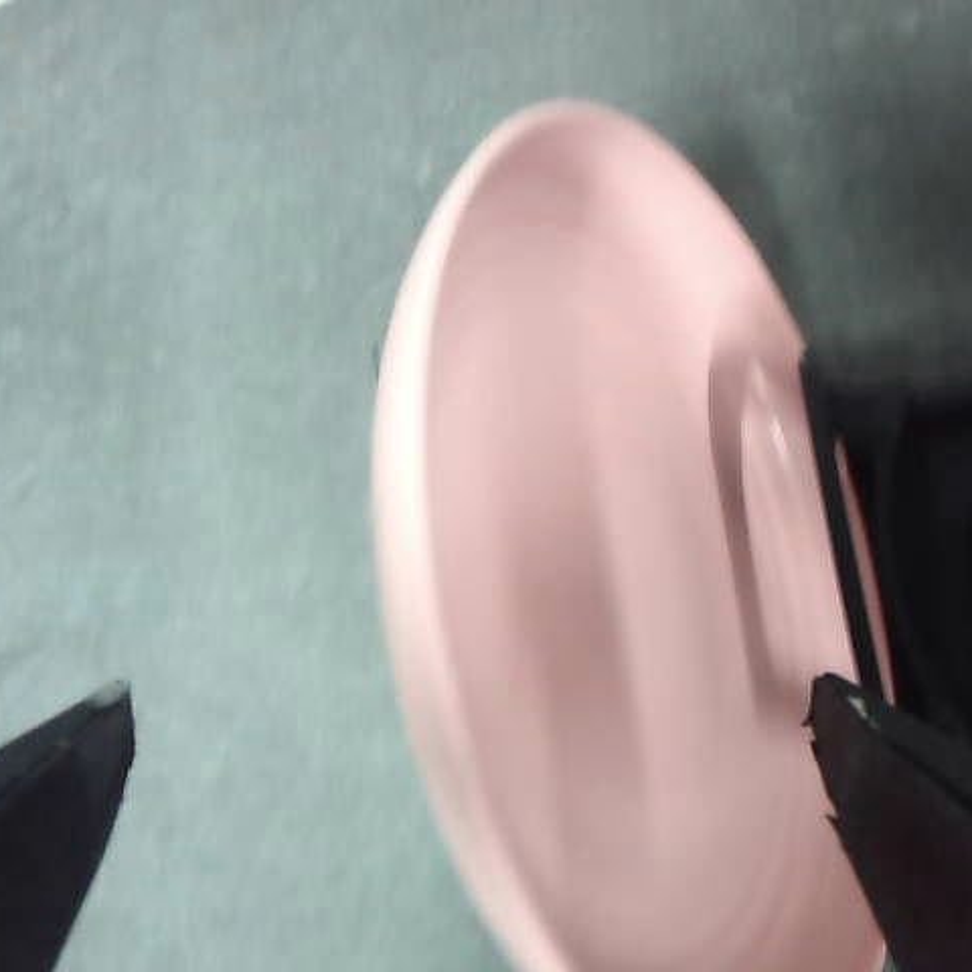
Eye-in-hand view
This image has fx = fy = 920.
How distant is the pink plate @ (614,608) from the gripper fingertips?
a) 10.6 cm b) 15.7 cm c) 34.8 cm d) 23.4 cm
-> a
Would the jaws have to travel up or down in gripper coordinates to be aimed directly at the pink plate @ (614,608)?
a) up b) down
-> b
